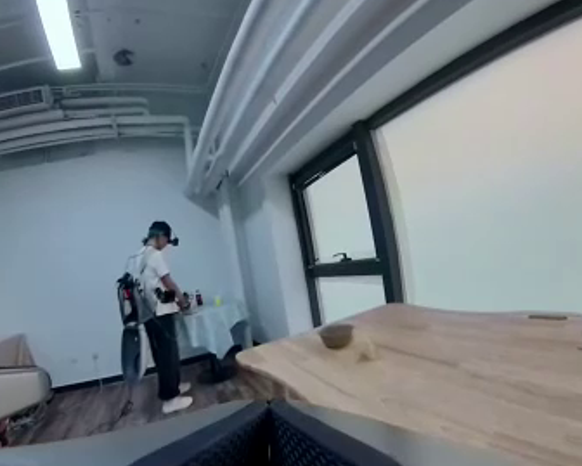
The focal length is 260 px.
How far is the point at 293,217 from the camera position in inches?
90.63

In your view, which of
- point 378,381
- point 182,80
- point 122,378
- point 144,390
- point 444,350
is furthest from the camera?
point 182,80

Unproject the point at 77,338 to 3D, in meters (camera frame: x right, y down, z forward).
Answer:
(-2.206, 1.037, 2.055)

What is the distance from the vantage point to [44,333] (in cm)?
190.1

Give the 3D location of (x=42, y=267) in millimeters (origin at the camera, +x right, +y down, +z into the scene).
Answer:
(-2552, 282, 2021)

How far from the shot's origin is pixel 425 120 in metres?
1.255

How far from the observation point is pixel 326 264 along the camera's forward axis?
2.059m

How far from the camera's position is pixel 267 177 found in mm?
2263

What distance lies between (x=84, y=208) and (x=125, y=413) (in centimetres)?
209.0

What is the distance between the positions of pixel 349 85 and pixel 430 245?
914 millimetres

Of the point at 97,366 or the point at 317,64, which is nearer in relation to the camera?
the point at 317,64

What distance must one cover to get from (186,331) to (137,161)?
6.607 ft

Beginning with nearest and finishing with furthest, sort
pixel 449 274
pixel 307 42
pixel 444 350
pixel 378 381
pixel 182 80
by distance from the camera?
pixel 378 381, pixel 444 350, pixel 307 42, pixel 449 274, pixel 182 80

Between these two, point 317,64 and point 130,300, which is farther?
point 130,300

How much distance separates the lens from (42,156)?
218.7cm

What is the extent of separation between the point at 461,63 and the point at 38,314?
3.791 m

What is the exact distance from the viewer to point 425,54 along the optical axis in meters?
0.958

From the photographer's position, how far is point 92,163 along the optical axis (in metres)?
2.444

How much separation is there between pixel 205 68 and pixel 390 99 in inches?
83.85

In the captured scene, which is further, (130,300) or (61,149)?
(61,149)

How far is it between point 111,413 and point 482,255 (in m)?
2.758

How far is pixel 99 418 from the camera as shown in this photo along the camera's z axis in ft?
4.789

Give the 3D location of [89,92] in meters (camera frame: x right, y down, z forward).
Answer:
(-2.024, -1.510, 2.131)
